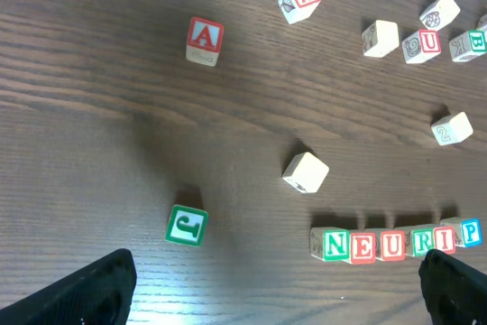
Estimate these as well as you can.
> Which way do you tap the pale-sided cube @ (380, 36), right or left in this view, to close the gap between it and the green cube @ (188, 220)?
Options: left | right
left
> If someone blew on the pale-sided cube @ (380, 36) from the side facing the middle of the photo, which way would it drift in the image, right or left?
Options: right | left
right
